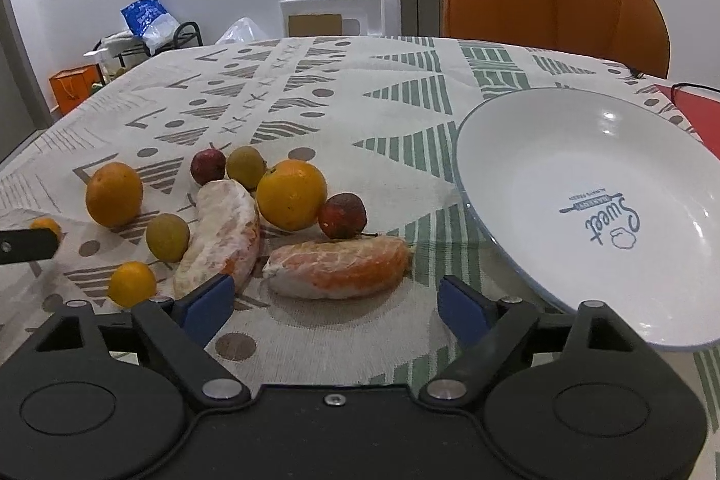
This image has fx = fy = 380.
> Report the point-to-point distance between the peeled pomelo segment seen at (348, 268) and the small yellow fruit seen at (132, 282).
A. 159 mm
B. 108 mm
B.
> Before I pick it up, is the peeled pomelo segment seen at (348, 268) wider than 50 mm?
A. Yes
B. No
B.
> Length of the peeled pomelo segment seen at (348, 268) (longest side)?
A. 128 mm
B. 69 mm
B.
